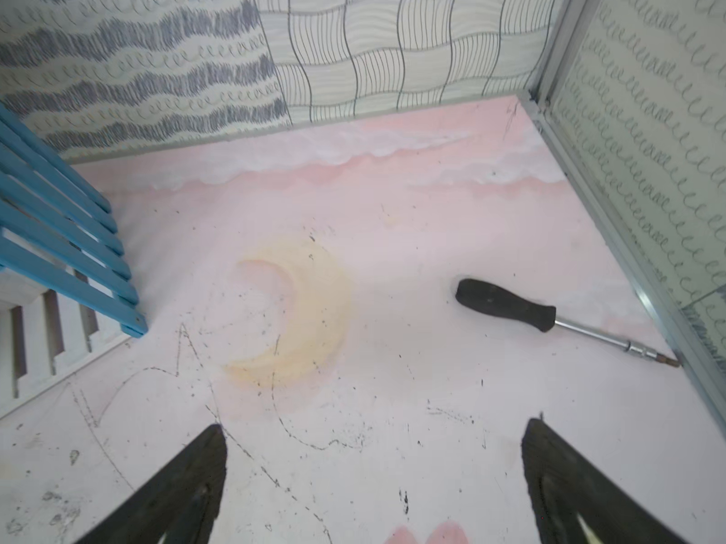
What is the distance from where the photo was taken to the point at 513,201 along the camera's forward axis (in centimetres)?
34.7

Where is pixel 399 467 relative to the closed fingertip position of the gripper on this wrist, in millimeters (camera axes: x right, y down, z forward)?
(25, 91, 140)

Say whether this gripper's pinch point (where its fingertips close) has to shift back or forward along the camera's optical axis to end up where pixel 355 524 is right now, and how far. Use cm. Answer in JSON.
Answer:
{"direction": "forward", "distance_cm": 12.6}

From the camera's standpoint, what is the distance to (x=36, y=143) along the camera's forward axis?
1.020 ft

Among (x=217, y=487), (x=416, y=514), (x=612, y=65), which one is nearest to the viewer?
(x=217, y=487)

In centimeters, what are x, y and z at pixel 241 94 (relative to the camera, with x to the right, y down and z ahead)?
(-17.0, -23.2, 42.6)

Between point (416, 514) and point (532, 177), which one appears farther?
point (532, 177)

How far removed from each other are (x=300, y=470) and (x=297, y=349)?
9.0cm

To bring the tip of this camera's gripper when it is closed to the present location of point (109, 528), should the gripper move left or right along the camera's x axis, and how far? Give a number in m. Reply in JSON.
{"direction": "left", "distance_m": 0.051}

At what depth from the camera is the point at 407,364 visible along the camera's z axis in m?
0.272

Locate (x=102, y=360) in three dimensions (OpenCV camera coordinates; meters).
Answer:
(-0.250, 0.079, 0.300)

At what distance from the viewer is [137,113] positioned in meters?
0.431

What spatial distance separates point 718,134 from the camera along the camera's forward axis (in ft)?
0.851

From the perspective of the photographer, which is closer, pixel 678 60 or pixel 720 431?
pixel 720 431

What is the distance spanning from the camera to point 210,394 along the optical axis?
27.6 centimetres

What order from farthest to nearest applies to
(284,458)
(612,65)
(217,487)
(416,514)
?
(612,65) > (284,458) > (416,514) > (217,487)

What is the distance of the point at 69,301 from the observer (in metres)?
0.313

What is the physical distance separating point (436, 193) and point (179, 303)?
1.007 ft

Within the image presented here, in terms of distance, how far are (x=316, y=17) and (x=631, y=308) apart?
449 millimetres

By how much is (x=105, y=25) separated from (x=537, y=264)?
53.8cm

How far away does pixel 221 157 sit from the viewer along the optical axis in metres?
0.426

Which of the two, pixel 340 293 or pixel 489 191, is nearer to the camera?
pixel 340 293

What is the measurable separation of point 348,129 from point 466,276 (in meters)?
0.263

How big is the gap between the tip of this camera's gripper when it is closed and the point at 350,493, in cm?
17.2

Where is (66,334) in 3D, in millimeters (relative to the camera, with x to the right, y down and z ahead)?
(-280, 55, 296)

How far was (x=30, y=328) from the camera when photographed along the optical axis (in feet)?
0.992

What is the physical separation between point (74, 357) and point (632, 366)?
1.617 ft
